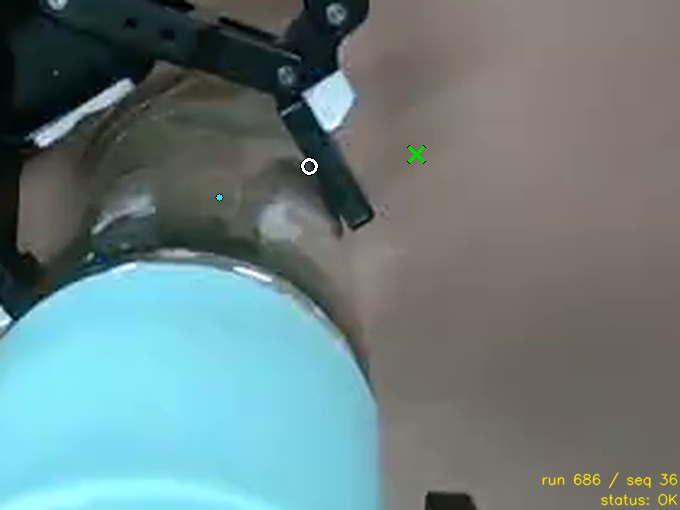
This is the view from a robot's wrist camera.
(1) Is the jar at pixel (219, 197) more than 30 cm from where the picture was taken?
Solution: no
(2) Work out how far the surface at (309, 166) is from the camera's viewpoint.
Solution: Looks like 24.7 cm.
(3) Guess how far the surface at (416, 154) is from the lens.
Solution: That's 30.9 cm.
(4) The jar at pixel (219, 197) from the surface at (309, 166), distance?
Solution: Estimated: 5.7 cm.
